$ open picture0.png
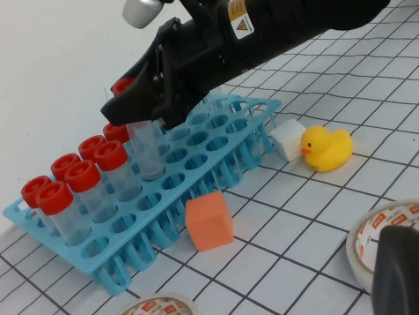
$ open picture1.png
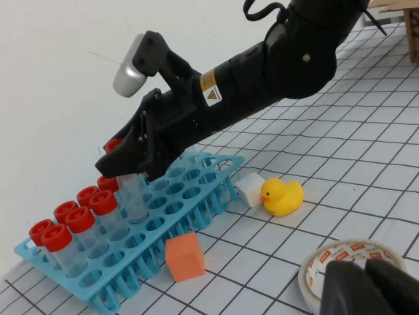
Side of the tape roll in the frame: right.
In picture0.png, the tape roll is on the right.
